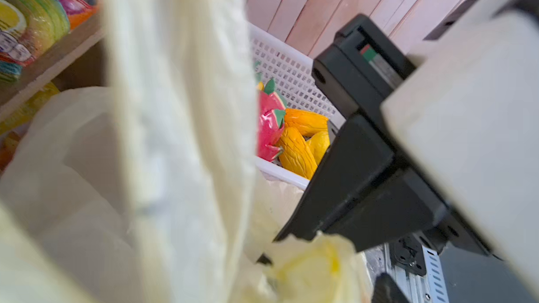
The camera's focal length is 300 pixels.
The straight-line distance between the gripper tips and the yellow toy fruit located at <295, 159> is 36.1 cm.
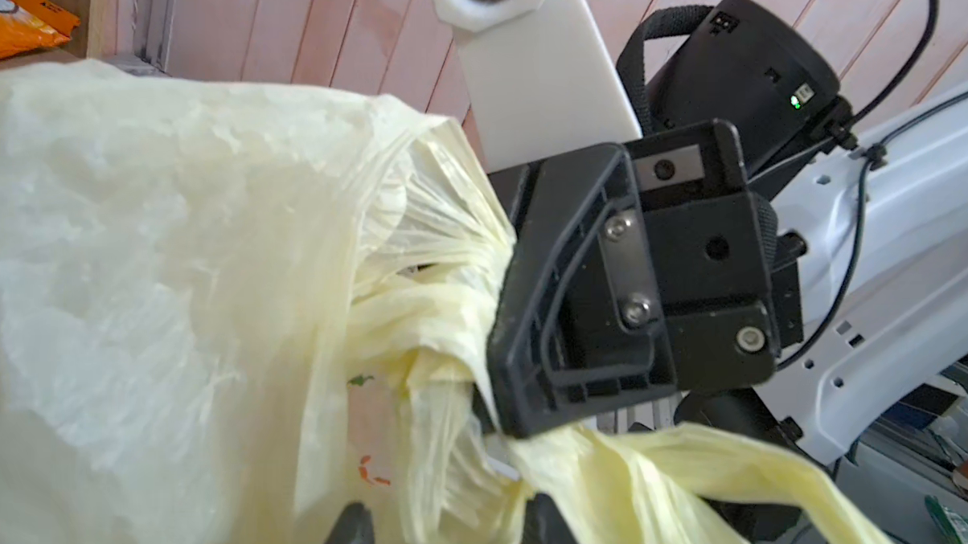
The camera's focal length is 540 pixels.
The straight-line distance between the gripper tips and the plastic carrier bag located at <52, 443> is 6.3 cm.
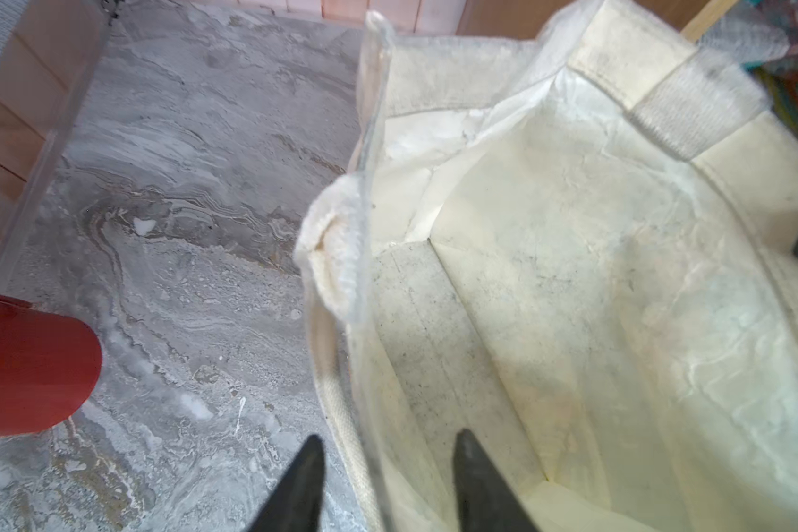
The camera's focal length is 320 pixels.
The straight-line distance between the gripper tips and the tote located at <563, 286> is 20.2 cm.
